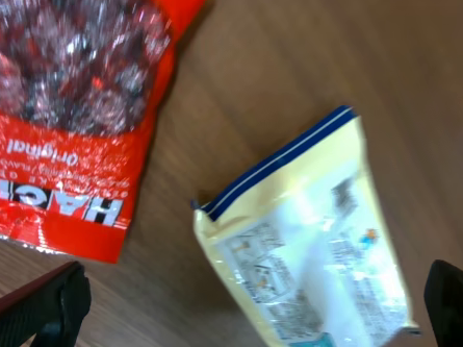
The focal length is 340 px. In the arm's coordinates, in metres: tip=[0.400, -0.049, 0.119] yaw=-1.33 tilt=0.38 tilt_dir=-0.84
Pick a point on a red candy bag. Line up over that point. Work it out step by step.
Red candy bag: pixel (50, 85)
Where the gripper would land: (188, 157)
Error right in the picture ≈ -0.064 m
Error up in the picture ≈ 0.048 m
Picture right, in the arm's axes = (cos(yaw), sin(yaw)) = (cos(-1.33), sin(-1.33)) = (0.238, -0.971)
Picture up, in the arm's axes = (-sin(yaw), cos(yaw)) = (0.971, 0.238)
Move = error right × picture right + error up × picture up = -0.064 × (0.238, -0.971) + 0.048 × (0.971, 0.238) = (0.031, 0.074) m
Goal = tip + move = (0.400, -0.049) + (0.031, 0.074) = (0.431, 0.025) m
Distance to move = √(0.031² + 0.074²) = 0.080 m
Lined up to begin with (within 0.02 m)? 0.080 ≥ 0.02, so no
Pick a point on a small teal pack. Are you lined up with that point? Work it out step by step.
Small teal pack: pixel (292, 232)
Where the gripper would land: (188, 157)
Error right in the picture ≈ 0.061 m
Error up in the picture ≈ -0.047 m
Picture right, in the arm's axes = (cos(yaw), sin(yaw)) = (cos(-1.33), sin(-1.33)) = (0.238, -0.971)
Picture up, in the arm's axes = (-sin(yaw), cos(yaw)) = (0.971, 0.238)
Move = error right × picture right + error up × picture up = 0.061 × (0.238, -0.971) + (-0.047) × (0.971, 0.238) = (-0.031, -0.070) m
Goal = tip + move = (0.400, -0.049) + (-0.031, -0.070) = (0.369, -0.119) m
Distance to move = √((-0.031)² + (-0.070)²) = 0.077 m
Lined up (within 0.02 m)? 0.077 ≥ 0.02, so no
